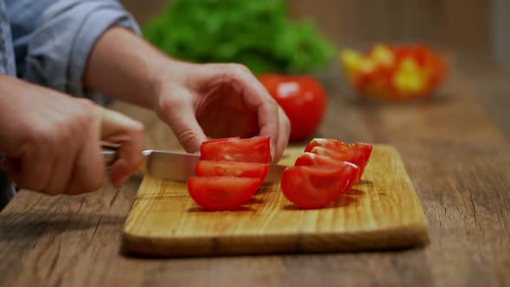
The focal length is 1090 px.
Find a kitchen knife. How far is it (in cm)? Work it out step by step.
Pixel: (177, 165)
Edge pixels: (103, 156), (281, 175)
Size in pixels = √((281 − 103)² + (175 − 156)²) = 179 px
Real size ≈ 16.9 cm
Distance from the camera = focal length × real size ÷ size in pixels = 1090 × 16.9 ÷ 179 = 102.9 cm
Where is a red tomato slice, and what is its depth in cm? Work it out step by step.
Pixel: (315, 184)
Edge pixels: (282, 189), (353, 177)
Size in pixels = √((353 − 282)² + (189 − 177)²) = 72 px
Real size ≈ 6.3 cm
Distance from the camera = focal length × real size ÷ size in pixels = 1090 × 6.3 ÷ 72 = 95.4 cm
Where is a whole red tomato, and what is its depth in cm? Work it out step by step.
Pixel: (298, 102)
Edge pixels: (278, 74), (316, 129)
Size in pixels = √((316 − 278)² + (129 − 74)²) = 67 px
Real size ≈ 8.3 cm
Distance from the camera = focal length × real size ÷ size in pixels = 1090 × 8.3 ÷ 67 = 135.0 cm
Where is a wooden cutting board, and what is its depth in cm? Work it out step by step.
Pixel: (280, 220)
Edge pixels: (124, 228), (420, 207)
Size in pixels = √((420 − 124)² + (228 − 207)²) = 297 px
Real size ≈ 24.8 cm
Distance from the camera = focal length × real size ÷ size in pixels = 1090 × 24.8 ÷ 297 = 91.0 cm
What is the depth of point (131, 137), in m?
0.904
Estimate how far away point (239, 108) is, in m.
1.101
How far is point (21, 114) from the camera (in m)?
0.862
